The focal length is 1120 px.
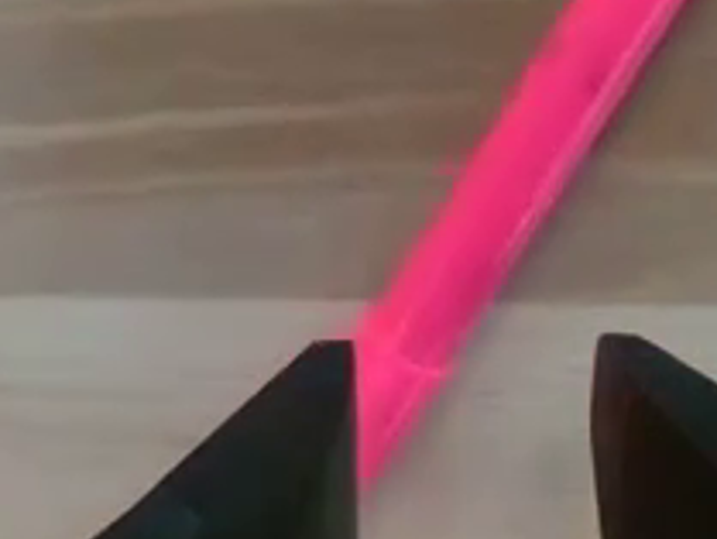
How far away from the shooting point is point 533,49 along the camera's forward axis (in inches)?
4.55

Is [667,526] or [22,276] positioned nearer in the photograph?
[667,526]

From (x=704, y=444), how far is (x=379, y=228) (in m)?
0.055

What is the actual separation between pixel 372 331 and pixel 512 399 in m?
0.020

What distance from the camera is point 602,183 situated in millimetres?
121

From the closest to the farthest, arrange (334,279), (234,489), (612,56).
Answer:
(234,489) < (612,56) < (334,279)

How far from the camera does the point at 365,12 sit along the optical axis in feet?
0.380

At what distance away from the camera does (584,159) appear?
0.394 ft

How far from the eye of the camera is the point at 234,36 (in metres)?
0.119

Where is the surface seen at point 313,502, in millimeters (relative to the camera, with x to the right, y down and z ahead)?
(-3, 15, 76)

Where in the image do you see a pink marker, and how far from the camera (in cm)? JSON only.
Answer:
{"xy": [598, 53], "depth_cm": 10.9}

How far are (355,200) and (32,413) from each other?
0.051 m

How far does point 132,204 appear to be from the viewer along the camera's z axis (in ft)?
0.423

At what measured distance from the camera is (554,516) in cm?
14.0

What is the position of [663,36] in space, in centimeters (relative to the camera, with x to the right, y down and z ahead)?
(3.2, -2.4, 11.4)

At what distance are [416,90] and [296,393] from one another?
42 mm

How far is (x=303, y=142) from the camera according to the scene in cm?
12.3

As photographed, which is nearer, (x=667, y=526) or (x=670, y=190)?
(x=667, y=526)
